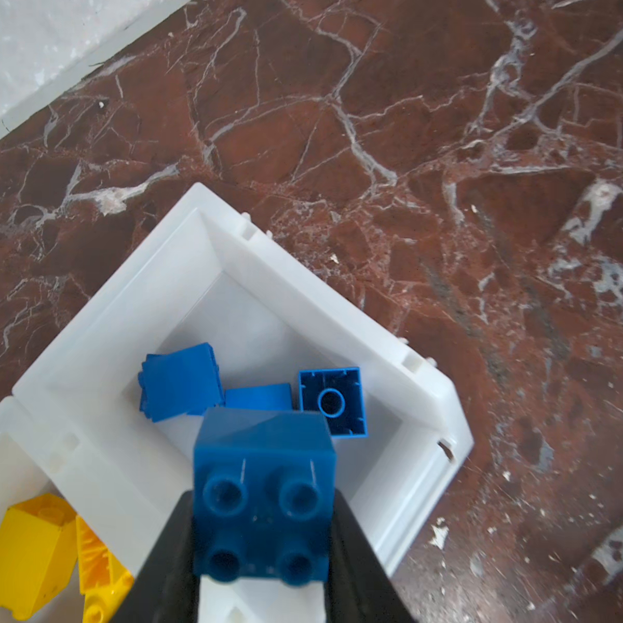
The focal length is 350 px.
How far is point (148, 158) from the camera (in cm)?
26.4
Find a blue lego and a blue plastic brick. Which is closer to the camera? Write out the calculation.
Blue lego: at (177, 377), depth ~ 19.9 cm
Blue plastic brick: at (263, 455), depth ~ 7.7 cm
Compare the depths: 7.7 < 19.9
Closer: blue plastic brick
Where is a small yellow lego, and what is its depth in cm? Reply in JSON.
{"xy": [28, 567], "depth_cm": 17.5}
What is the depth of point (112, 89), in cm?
28.0
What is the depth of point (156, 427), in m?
0.212
